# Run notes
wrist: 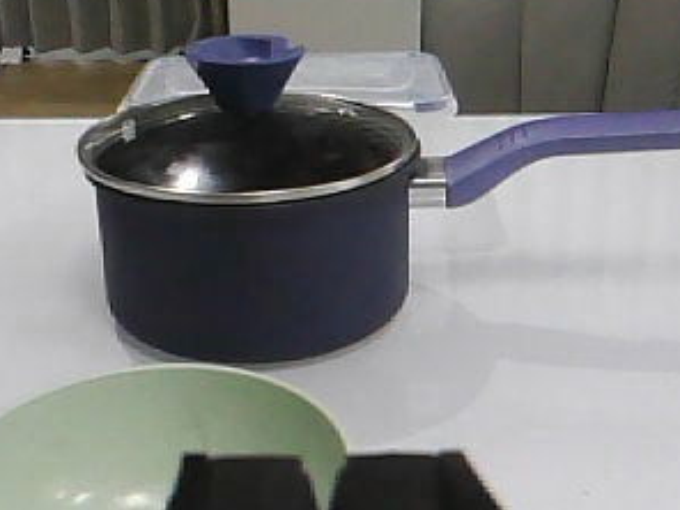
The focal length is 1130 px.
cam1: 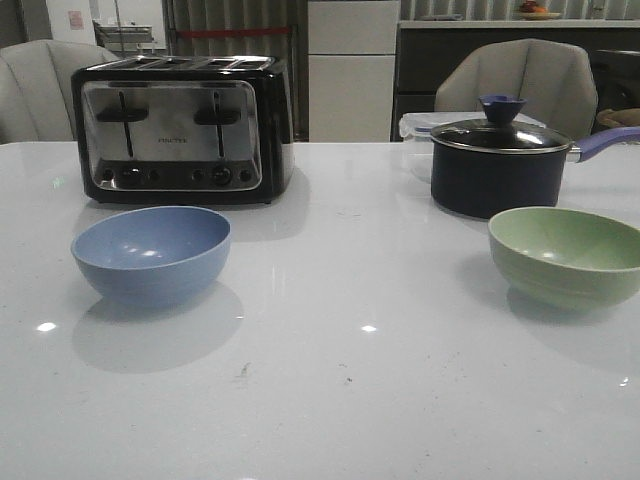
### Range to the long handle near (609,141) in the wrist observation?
about 0.596 metres

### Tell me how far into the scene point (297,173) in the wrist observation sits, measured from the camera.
about 0.539 metres

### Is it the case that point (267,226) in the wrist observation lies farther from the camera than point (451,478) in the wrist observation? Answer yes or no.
yes

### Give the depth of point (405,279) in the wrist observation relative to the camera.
about 0.606 metres

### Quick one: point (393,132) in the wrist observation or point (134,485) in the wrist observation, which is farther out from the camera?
point (393,132) in the wrist observation

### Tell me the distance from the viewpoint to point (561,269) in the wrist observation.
about 0.655 metres

